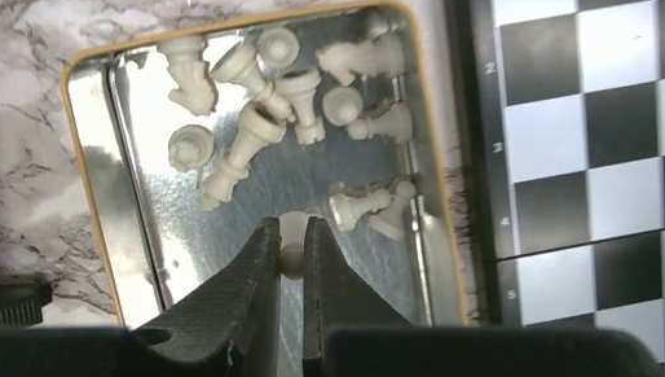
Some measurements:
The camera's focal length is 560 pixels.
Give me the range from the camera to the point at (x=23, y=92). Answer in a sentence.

The picture puts the point at (x=23, y=92) at a depth of 21.9 cm.

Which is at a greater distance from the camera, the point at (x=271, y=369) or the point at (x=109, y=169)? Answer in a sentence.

Between the point at (x=109, y=169) and the point at (x=271, y=369), the one that lies farther from the camera is the point at (x=109, y=169).

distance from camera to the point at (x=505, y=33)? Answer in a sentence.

The camera is separated from the point at (x=505, y=33) by 21.4 cm.

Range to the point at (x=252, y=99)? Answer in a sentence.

Relative to the camera, the point at (x=252, y=99) sits at a depth of 22.2 cm.

